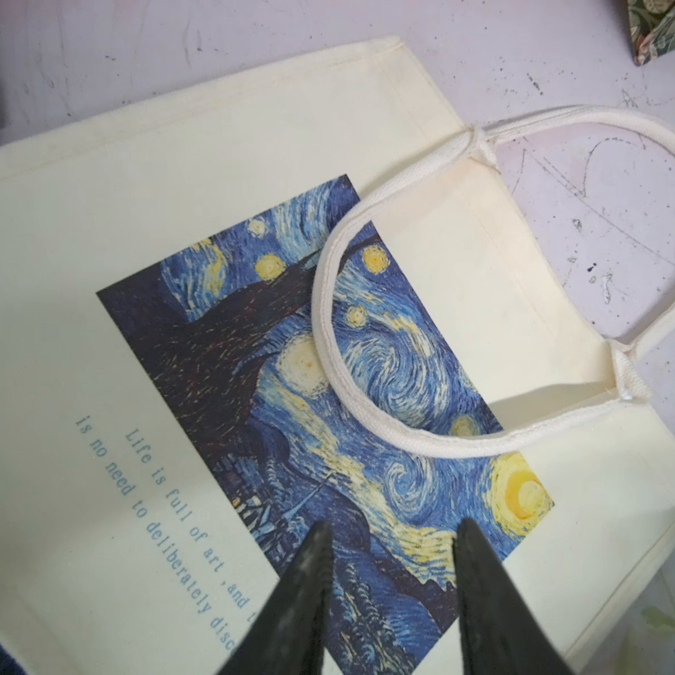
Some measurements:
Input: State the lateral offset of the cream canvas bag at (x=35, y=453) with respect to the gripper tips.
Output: 6.0 inches left
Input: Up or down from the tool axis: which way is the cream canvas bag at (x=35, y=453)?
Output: down
